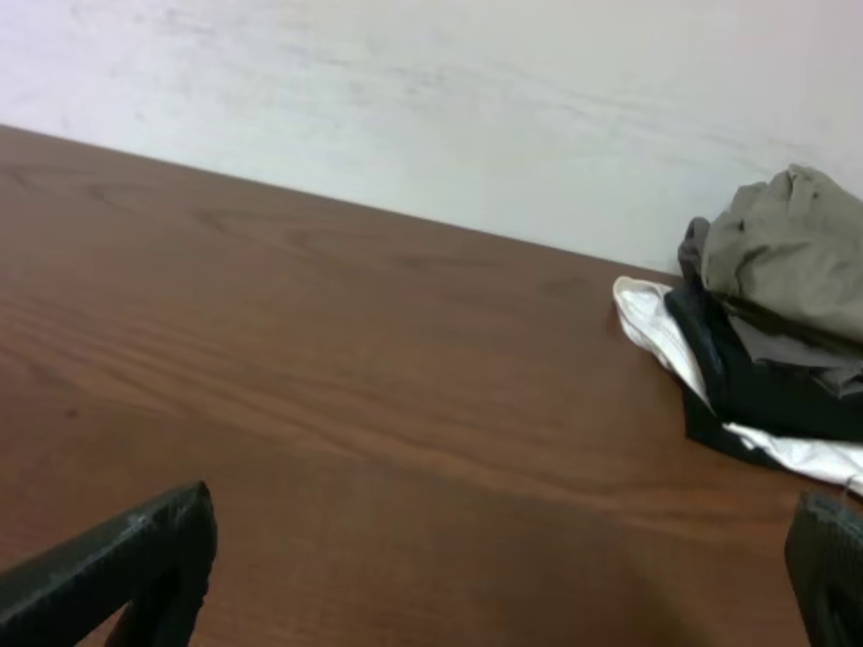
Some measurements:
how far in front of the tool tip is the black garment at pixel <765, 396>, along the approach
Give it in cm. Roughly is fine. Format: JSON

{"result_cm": 24}

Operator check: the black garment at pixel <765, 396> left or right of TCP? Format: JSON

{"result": "right"}

